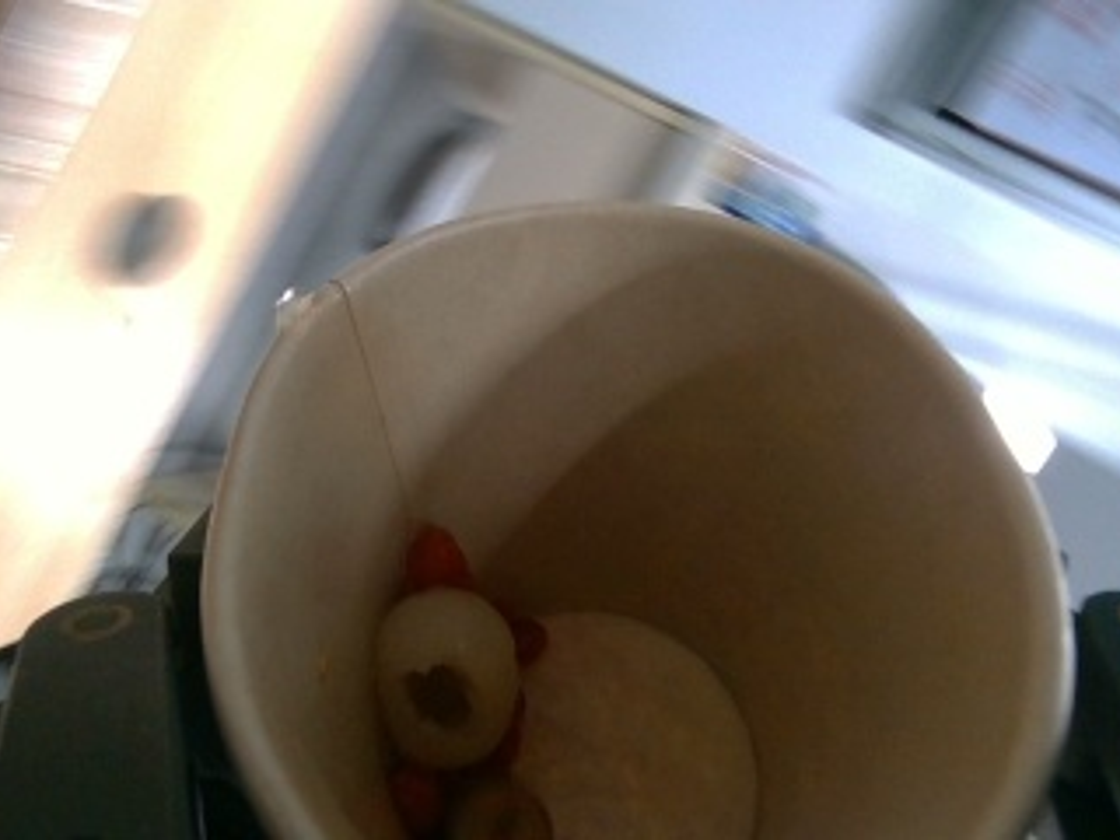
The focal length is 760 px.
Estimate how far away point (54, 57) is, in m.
0.27
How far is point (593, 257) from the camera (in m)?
0.10
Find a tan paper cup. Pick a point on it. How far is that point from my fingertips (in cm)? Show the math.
Where the fingertips would meet: at (572, 464), depth ≈ 11.2 cm
Tan paper cup: at (631, 526), depth ≈ 13.9 cm
Ahead = object depth − fingertip depth = 13.9 − 11.2 = 2.7 cm
Right of the fingertips ≈ 1.3 cm
Down from the fingertips ≈ 1.3 cm
Distance = √(ahead² + right² + down²) = √(2.7² + 1.3² + 1.3²) = 3.3 cm
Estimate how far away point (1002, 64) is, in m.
1.28
